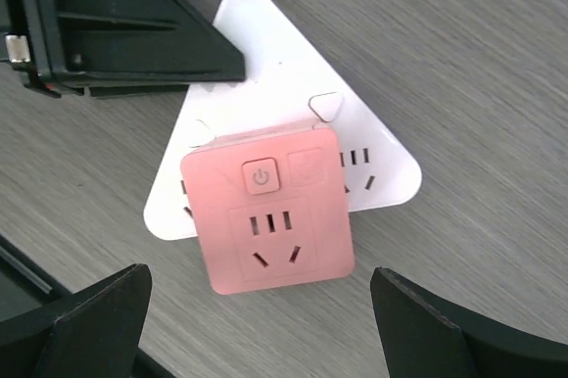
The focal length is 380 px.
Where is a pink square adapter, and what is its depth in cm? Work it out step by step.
Position in the image: (267, 197)
Endpoints: (195, 222), (347, 199)
Size in the image = sqrt((347 - 195)^2 + (222 - 199)^2) = 154 px
True size ≈ 6.5 cm
Distance = focal length * true size / size in the image = 380 * 6.5 / 154 = 16.0 cm
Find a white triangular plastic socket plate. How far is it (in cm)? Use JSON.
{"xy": [291, 85], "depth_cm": 19.1}
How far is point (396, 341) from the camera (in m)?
0.122
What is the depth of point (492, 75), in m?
0.214
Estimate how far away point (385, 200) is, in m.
0.205
